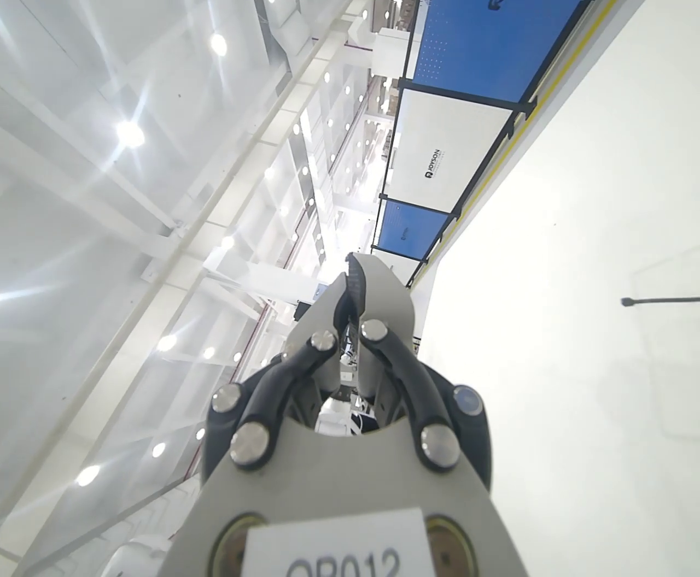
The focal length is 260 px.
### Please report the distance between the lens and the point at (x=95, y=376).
5.00 m

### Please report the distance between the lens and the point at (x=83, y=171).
4.45 m

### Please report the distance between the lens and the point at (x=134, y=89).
4.92 m

